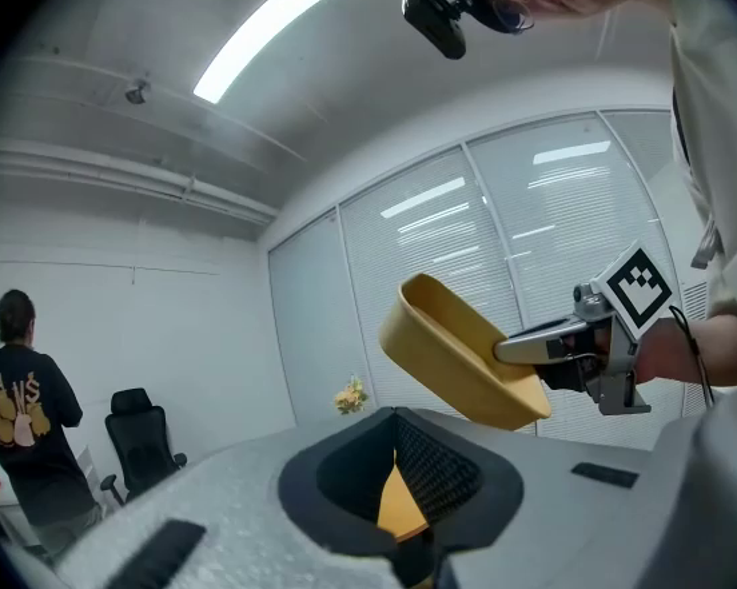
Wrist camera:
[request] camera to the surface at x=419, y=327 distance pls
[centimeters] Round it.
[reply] 12 centimeters
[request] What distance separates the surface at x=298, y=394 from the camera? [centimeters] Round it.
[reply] 194 centimeters
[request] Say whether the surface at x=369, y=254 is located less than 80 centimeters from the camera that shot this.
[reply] no
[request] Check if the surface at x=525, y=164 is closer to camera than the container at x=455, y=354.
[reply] no
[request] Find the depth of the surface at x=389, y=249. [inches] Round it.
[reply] 57 inches
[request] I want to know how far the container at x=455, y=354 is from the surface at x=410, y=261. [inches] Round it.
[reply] 50 inches
